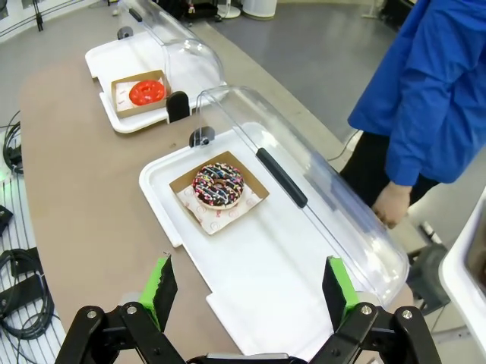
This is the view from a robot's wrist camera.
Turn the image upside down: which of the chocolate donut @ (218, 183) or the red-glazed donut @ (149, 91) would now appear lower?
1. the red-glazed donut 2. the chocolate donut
1
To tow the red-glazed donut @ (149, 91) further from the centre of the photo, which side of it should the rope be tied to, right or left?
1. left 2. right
1
